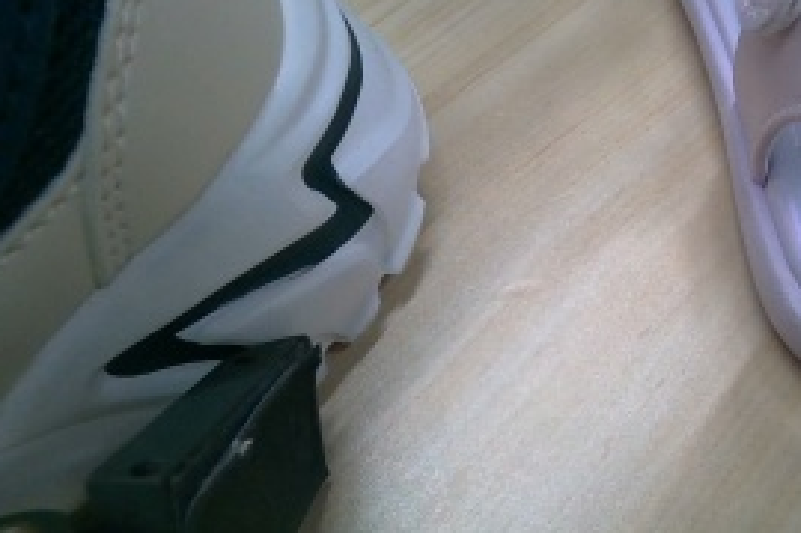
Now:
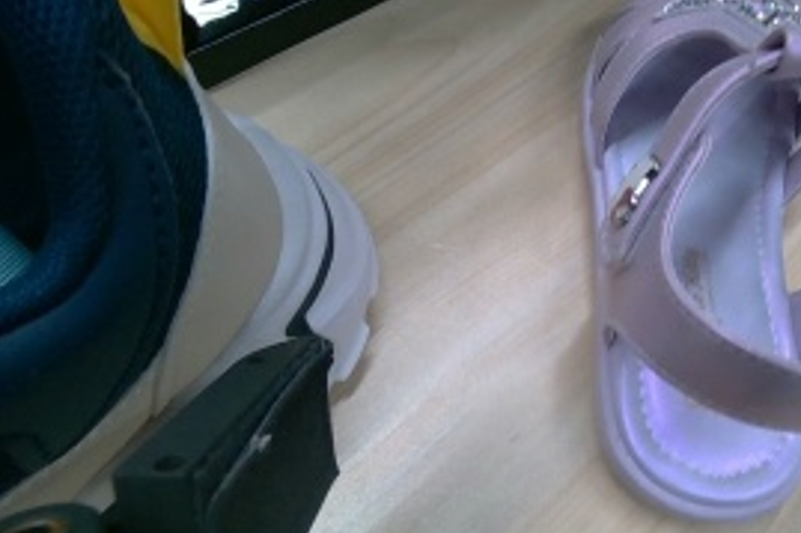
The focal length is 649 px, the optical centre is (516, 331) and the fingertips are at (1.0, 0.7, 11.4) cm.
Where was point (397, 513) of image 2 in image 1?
[492, 447]
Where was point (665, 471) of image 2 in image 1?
out of view
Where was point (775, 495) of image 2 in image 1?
out of view
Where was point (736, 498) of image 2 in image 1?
out of view
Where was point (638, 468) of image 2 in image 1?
out of view
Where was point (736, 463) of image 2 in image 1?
out of view
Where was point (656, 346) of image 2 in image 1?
out of view
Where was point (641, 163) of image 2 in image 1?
out of view
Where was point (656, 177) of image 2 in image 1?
out of view
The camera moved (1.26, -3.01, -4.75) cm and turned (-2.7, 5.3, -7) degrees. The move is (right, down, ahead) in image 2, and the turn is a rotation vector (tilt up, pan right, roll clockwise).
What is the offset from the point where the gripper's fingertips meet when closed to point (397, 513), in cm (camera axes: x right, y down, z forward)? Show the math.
In image 1: (492, 447)
Lens distortion: small
Corrected for the turn = (492, 447) rotated by (2.7, -5.3, 7) degrees = (420, 409)
Parallax in y = 409 - 513 = -104 px
Pixels from centre = 409 - 331 = 78 px
Depth = (focal length × move down - pixels from centre × move ahead) / parallax = (649 × (-3.01) - 78 × (-4.75)) / (-104) = (-1953.49 - (-370.5)) / (-104) = -1582.99 / (-104) = 15.2 cm
Right of the camera = (x - centre x) × depth / focal length = (397 - 516) × 15.2 / 649 = -2.8 cm
Down from the camera = (y - centre y) × depth / focal length = (513 - 331) × 15.2 / 649 = 4.3 cm
From the fingertips = (right, down, depth) - fingertips = (-2.8, 4.3, 15.2) - (1.0, 0.7, 11.4) = (-3.8, 3.6, 3.8) cm
Between the fingers? no
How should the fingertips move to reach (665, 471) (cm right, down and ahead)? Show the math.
In image 1: out of view, so can't triangulate
Depth by eye ≈ 15.1 cm
Right of the camera = (x - centre x) × depth / focal length = (665 - 516) × 15.1 / 649 = 3.5 cm
Down from the camera = (y - centre y) × depth / focal length = (471 - 331) × 15.1 / 649 = 3.3 cm
From the fingertips = (right, down, depth) - fingertips = (3.5, 3.3, 15.1) - (1.0, 0.7, 11.4) = (2.5, 2.6, 3.7) cm
Between the fingers? no
